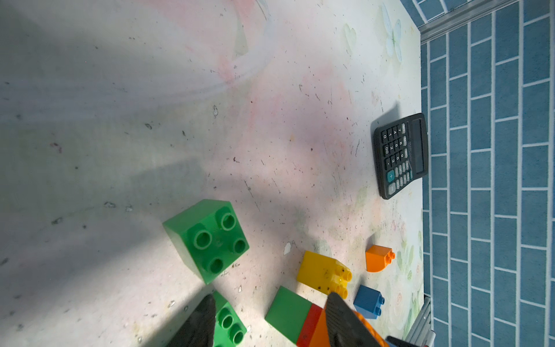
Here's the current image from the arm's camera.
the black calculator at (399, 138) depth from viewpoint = 35 centimetres
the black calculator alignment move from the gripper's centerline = 23 centimetres right; 0 centimetres up
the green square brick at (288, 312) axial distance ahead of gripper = 4 centimetres
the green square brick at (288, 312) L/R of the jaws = right
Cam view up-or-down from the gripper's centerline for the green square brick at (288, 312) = down
